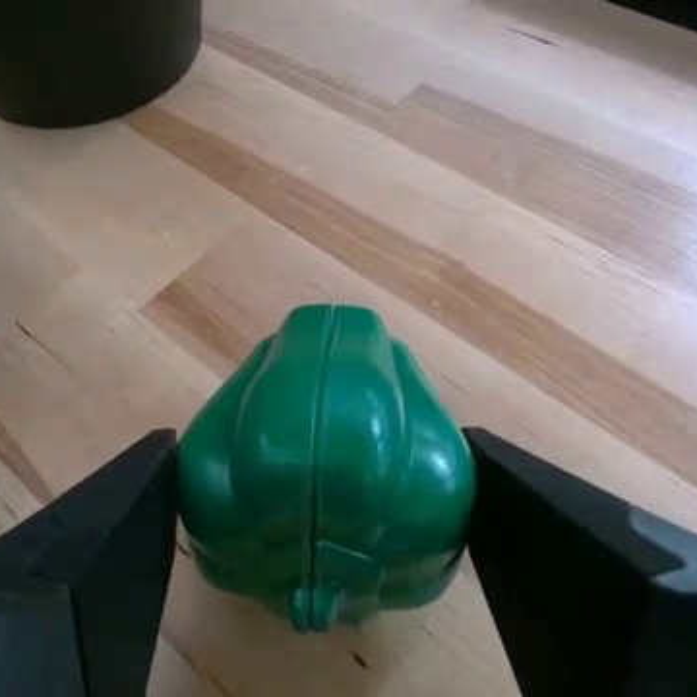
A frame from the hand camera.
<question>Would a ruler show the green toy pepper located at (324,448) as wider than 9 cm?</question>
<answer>no</answer>
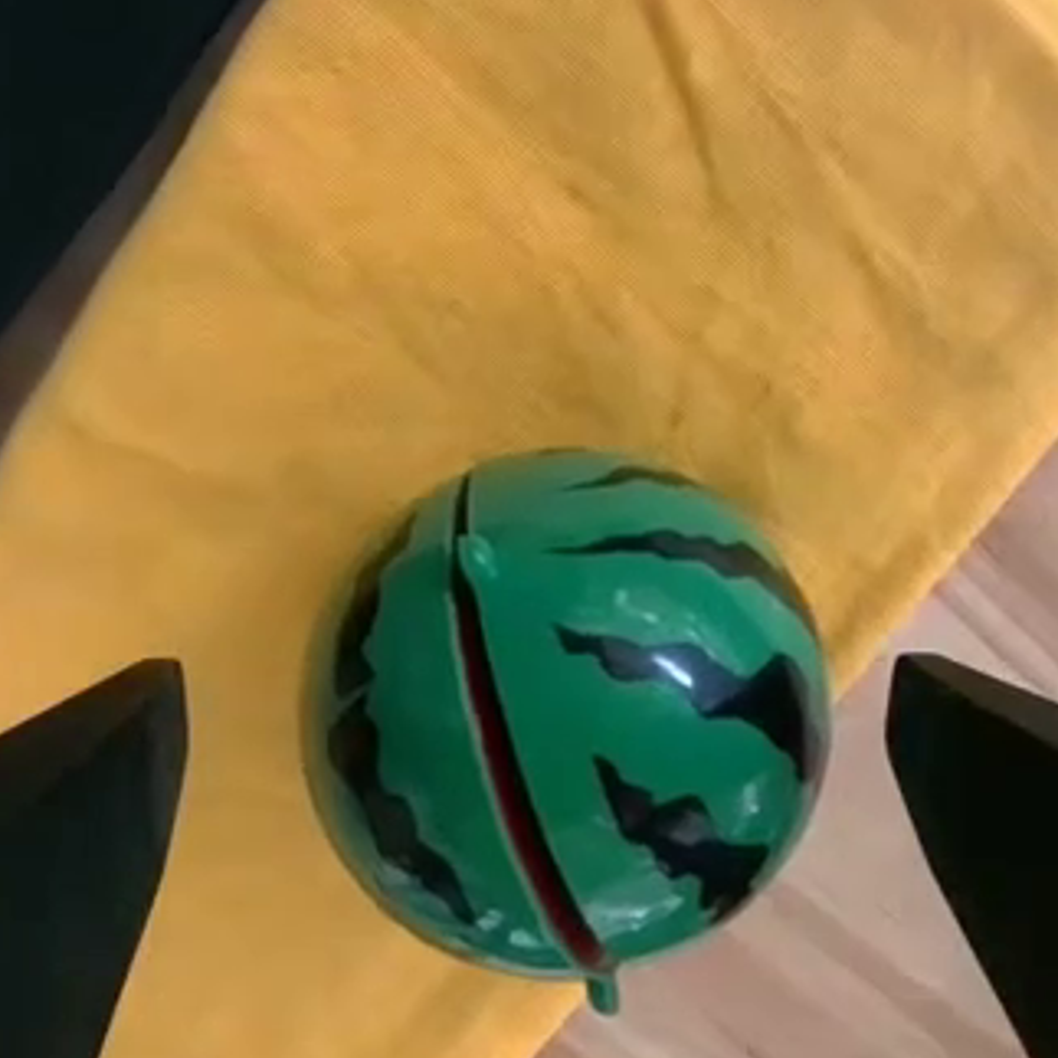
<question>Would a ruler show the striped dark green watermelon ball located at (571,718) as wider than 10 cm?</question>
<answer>no</answer>
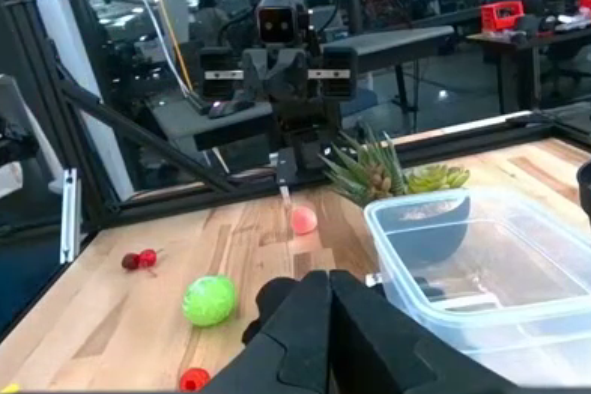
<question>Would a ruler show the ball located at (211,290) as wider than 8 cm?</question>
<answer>no</answer>
